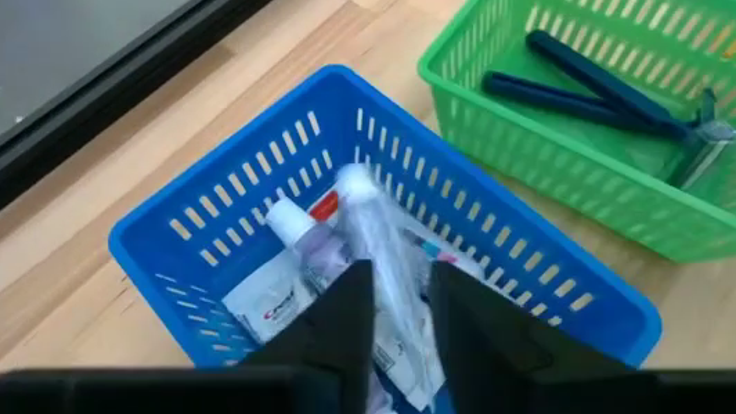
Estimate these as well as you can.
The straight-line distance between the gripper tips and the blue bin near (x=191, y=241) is 10 cm.
